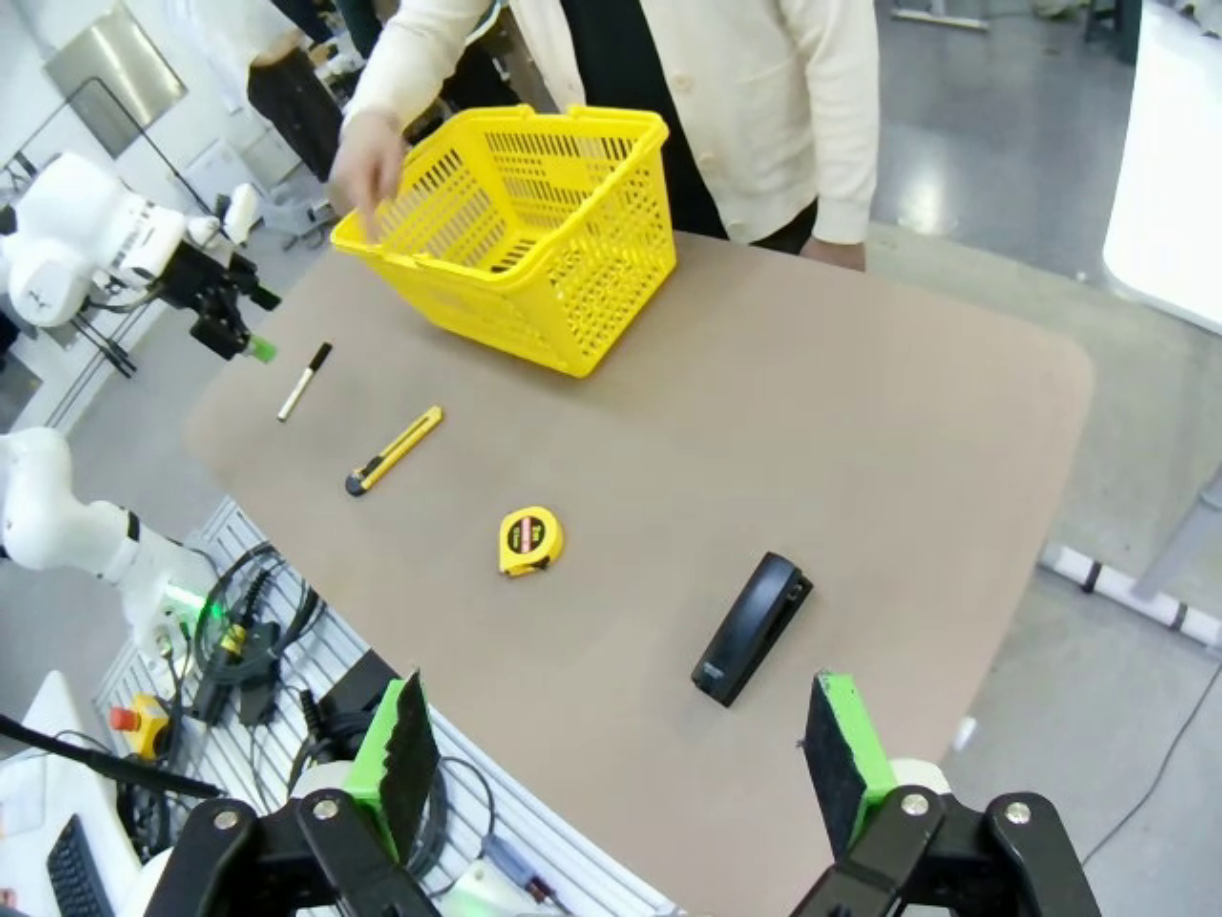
<question>How long does the black stapler measure from end to end in inches? No need to be exact.</question>
<answer>5</answer>
<question>Of the yellow basket and the black stapler, which lies nearer to the camera?</question>
<answer>black stapler</answer>
<question>Tell me: the black cap or the yellow tape measure, which is nearer the camera?</question>
<answer>yellow tape measure</answer>
<question>Please tell me the depth of the yellow-and-black utility knife as seen from the camera. (in inches) No need to be exact.</question>
<answer>31</answer>
